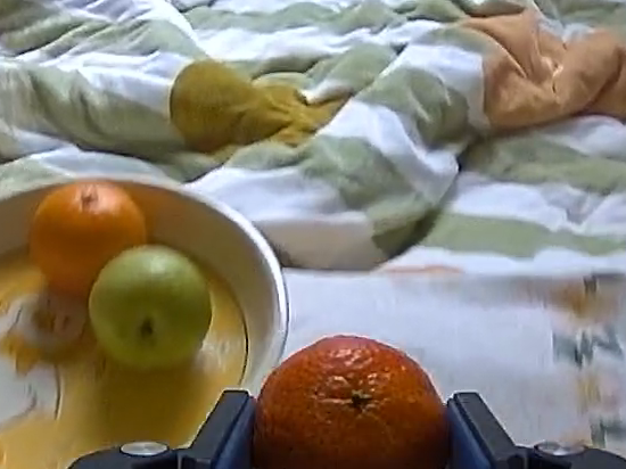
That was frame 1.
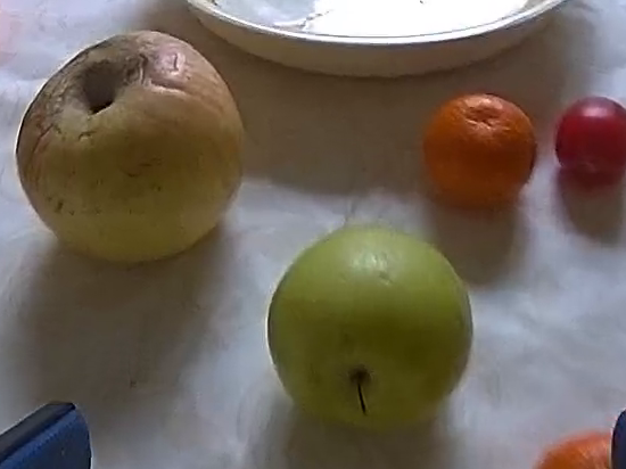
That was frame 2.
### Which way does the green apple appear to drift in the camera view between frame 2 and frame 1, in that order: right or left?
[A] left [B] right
[A] left

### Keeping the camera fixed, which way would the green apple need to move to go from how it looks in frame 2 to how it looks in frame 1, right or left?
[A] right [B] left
[B] left

